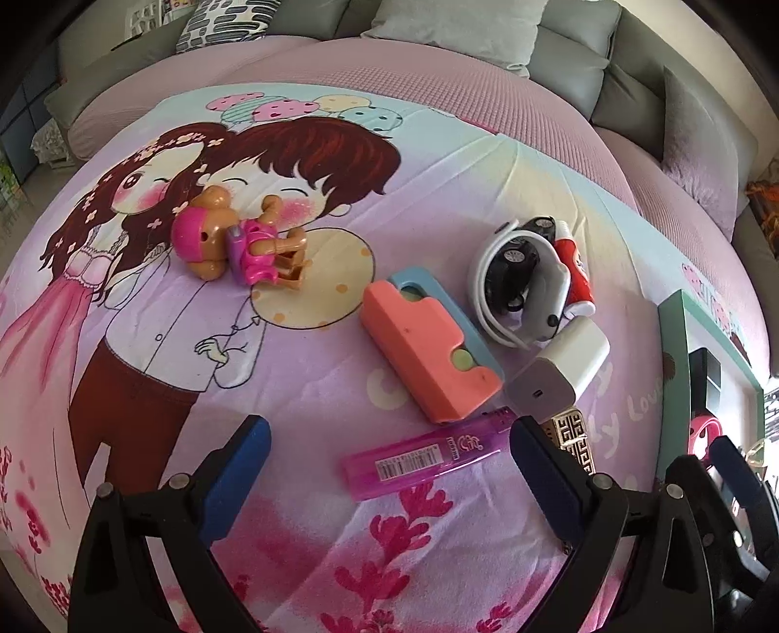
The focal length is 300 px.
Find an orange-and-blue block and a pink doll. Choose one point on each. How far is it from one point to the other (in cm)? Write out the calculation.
Orange-and-blue block: pixel (431, 353), depth ≈ 12.0 cm
Pink doll: pixel (234, 244), depth ≈ 11.7 cm
Offset in the image plane ≈ 9.9 cm
Depth offset = 12.0 − 11.7 = 0.3 cm
Distance = √(offset in the image plane² + depth offset²) = √(9.9² + 0.3²) = 9.9 cm
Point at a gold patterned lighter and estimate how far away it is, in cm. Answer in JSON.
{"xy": [575, 438], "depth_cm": 12.0}
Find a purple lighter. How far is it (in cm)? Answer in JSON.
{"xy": [429, 456], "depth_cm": 11.2}
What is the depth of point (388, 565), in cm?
9.7
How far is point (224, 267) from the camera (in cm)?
14.0
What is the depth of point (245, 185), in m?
0.16
